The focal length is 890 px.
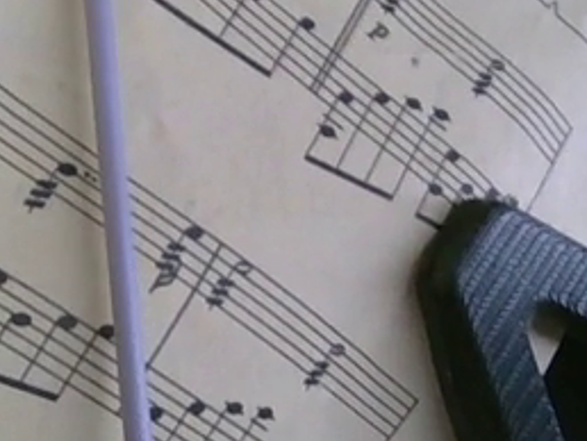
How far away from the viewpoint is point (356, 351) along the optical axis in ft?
0.368

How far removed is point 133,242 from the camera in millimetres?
92

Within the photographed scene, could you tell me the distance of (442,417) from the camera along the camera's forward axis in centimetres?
12.2

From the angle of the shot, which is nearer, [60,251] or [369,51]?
[60,251]

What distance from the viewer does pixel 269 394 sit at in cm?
10.6

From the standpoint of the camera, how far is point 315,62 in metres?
0.107

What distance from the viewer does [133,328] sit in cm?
9.3

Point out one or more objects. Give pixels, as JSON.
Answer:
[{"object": "thin lilac retainer wire", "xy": [112, 201]}]

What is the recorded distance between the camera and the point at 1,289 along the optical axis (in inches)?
3.35

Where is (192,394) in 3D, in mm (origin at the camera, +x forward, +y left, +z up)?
(100, 12, -20)

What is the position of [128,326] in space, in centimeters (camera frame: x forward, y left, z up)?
(9.3, 1.8, -1.1)

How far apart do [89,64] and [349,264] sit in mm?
40

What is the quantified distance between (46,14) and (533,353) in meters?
0.075

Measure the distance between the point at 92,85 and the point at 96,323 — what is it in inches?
0.97

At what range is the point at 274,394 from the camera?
0.348 ft
